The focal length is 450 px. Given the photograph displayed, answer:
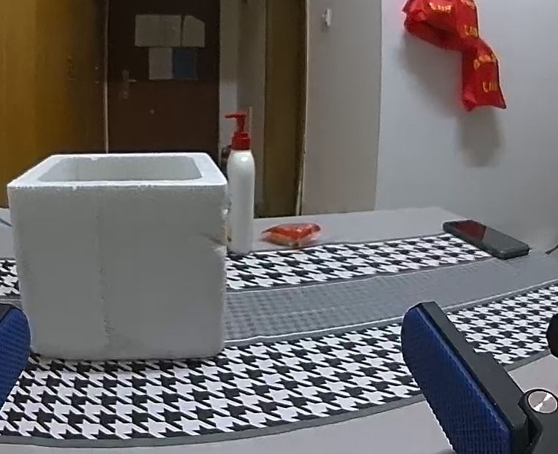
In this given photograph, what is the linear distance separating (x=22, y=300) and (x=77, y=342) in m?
0.060

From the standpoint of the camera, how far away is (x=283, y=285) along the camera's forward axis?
552 millimetres

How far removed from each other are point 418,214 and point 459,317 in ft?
1.393

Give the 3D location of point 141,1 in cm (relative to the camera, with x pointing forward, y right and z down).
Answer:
(353.4, -119.7, -201.4)

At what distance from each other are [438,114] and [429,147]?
5.48 inches

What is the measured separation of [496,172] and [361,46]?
83.4 centimetres

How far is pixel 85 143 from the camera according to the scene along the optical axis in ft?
8.504

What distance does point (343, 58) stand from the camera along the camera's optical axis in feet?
6.162

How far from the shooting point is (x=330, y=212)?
2.176m

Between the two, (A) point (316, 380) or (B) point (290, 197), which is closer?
(A) point (316, 380)

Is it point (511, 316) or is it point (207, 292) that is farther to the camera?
point (511, 316)

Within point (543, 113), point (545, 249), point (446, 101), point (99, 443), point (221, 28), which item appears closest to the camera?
point (99, 443)

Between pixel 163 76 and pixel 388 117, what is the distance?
2.765 meters

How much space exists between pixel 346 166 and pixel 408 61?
1.791ft

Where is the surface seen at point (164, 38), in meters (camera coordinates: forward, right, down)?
(3.693, -1.007, -1.691)

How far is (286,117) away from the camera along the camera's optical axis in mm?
3082

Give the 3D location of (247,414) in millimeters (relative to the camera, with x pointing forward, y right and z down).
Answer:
(322, -20, 143)

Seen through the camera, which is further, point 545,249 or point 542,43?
point 545,249

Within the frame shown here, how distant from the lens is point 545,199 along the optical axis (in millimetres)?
2025

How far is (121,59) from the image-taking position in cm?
364.0

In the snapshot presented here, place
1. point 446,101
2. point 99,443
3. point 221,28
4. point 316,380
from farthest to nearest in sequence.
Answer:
1. point 221,28
2. point 446,101
3. point 316,380
4. point 99,443

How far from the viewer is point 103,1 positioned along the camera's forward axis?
126.48 inches

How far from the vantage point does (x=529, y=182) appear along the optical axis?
6.412ft
